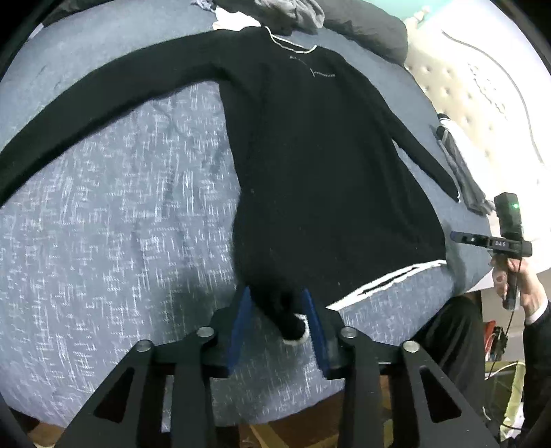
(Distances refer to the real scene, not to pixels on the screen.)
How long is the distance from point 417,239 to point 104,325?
1.390 ft

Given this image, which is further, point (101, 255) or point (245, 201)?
point (245, 201)

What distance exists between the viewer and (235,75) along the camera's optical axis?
242mm

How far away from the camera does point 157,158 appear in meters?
0.184

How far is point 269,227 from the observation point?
0.675 ft

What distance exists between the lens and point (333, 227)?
24.1 cm

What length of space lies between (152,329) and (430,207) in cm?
47.4

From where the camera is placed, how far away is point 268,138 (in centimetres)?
24.2

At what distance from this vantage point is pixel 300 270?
204 millimetres

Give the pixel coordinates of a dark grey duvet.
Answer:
(368, 27)

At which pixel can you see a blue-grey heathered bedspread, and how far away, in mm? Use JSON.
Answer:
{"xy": [120, 224], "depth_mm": 151}

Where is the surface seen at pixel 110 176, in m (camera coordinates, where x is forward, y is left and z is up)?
(0.155, 0.163, 0.057)

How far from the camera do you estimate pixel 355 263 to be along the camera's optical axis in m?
0.236

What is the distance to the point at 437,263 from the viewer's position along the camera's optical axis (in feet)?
0.977

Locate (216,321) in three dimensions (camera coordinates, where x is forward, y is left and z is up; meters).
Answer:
(0.083, 0.026, -0.037)

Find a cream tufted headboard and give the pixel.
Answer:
[458,92]

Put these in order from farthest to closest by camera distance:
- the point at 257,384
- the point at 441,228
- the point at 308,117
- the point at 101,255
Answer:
1. the point at 441,228
2. the point at 308,117
3. the point at 257,384
4. the point at 101,255

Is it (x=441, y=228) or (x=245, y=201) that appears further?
(x=441, y=228)

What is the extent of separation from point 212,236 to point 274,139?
145 millimetres

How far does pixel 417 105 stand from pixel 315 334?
1046 millimetres
